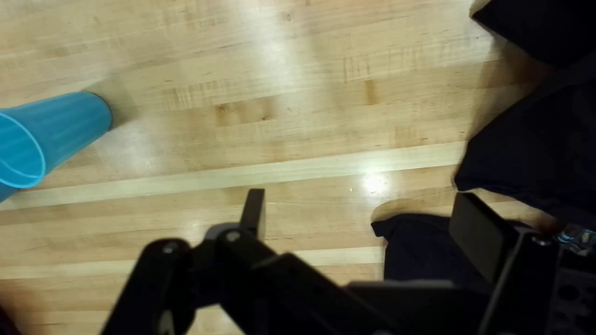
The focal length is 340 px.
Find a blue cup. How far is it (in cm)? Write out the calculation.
Pixel: (52, 126)
Edge pixels: (44, 100), (59, 163)
Size in the image = sqrt((59 - 44)**2 + (163 - 100)**2) = 65 px
Physical size ~ 6.5 cm
Distance from the camera = focal length * physical size / size in the image = 340 * 6.5 / 65 = 34.0 cm
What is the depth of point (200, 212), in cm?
45.2
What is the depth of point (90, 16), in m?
0.36
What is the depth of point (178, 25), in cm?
34.8
